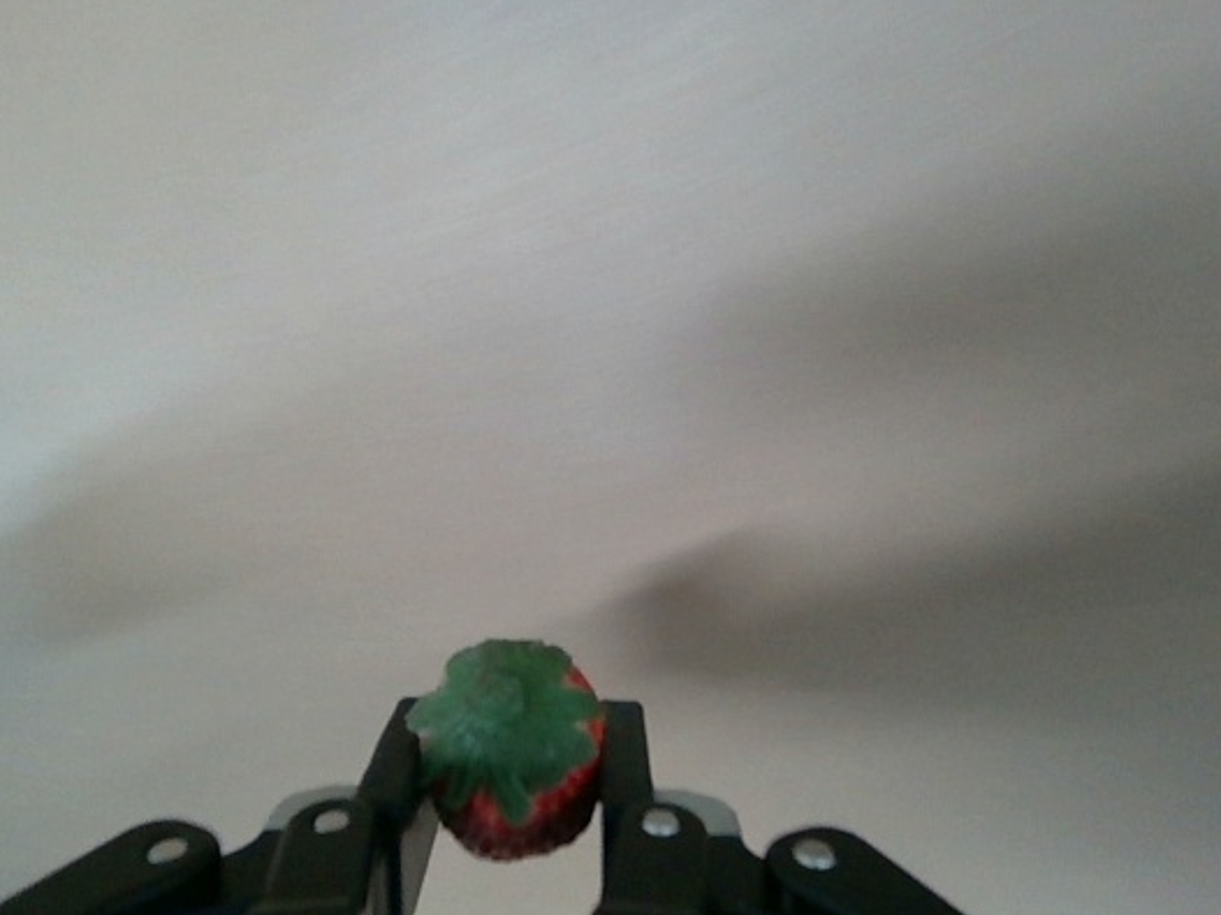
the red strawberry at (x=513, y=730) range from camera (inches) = 5
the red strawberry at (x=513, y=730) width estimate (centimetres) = 3
